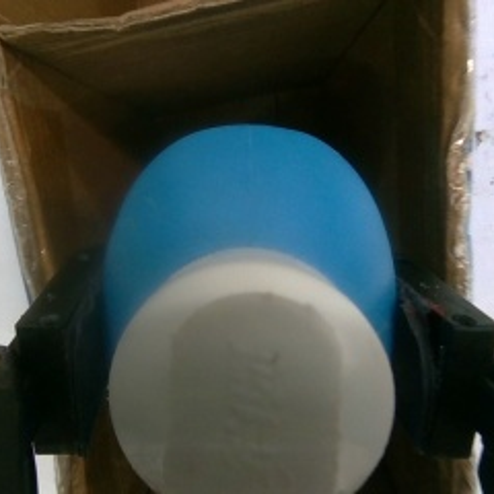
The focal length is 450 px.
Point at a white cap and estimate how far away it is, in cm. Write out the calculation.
Position in the image: (254, 387)
Opposite edges: (112, 371), (390, 371)
Apparent size = 390 - 112 = 278 px
Physical size ≈ 3.7 cm
Distance = focal length × physical size / apparent size = 450 × 3.7 / 278 = 6.0 cm
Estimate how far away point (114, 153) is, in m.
0.170
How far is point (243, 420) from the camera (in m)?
0.060
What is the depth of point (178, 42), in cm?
11.8
